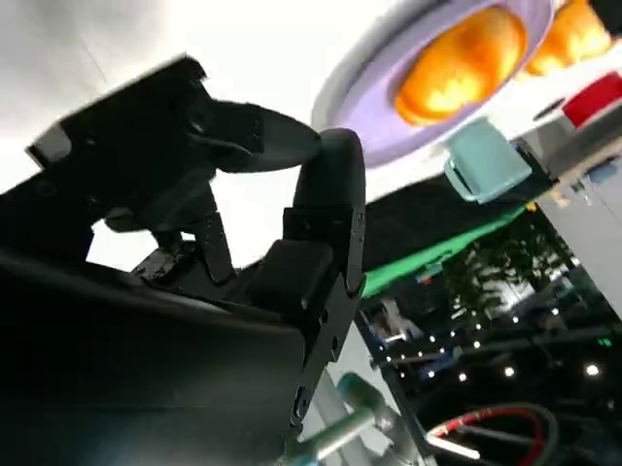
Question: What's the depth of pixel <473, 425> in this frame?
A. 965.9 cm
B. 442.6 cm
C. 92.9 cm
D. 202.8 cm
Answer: B.

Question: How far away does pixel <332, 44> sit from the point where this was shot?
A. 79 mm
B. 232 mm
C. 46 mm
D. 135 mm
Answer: B.

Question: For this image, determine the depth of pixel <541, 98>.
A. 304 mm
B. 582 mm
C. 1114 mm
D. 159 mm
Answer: B.

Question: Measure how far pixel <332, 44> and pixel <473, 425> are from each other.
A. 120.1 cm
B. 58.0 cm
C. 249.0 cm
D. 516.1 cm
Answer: D.

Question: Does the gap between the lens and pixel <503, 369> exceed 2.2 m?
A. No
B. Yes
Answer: B.

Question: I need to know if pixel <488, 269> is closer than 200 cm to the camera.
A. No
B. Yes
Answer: A.

